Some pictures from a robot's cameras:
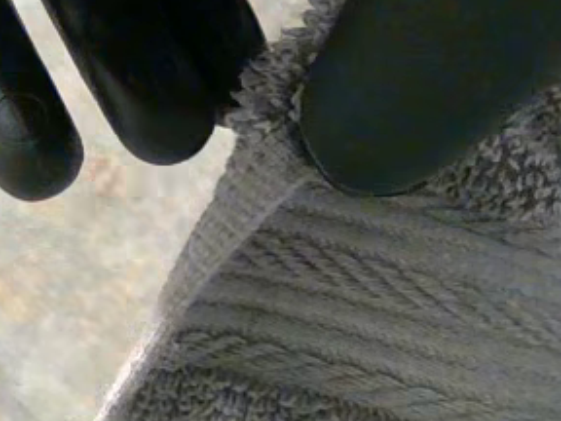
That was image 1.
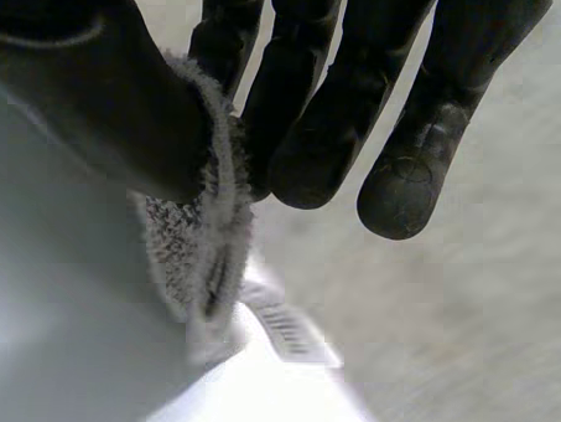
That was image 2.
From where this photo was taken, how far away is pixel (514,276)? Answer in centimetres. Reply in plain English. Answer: 53 cm.
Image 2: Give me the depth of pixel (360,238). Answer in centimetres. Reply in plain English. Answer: 58 cm from the camera.
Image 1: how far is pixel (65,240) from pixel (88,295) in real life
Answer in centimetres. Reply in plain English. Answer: About 6 cm, straight-line.
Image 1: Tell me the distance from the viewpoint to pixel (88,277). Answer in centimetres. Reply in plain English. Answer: I'd say 72 cm.
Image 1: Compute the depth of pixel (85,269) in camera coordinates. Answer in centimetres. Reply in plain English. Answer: Approximately 72 cm.
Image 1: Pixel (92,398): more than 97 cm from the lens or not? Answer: No
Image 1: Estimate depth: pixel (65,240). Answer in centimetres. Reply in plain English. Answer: Pixel (65,240) sits about 72 cm away.
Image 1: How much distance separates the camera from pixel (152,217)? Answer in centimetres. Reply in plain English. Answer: Maybe 73 cm.
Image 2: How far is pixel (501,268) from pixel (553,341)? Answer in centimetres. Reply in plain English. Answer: It's about 9 cm.
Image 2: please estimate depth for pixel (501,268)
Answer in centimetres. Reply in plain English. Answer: I'd say 54 cm.
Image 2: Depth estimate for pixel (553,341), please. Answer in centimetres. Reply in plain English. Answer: That's 52 cm.
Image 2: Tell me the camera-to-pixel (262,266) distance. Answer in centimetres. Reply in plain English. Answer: It's 62 cm away.
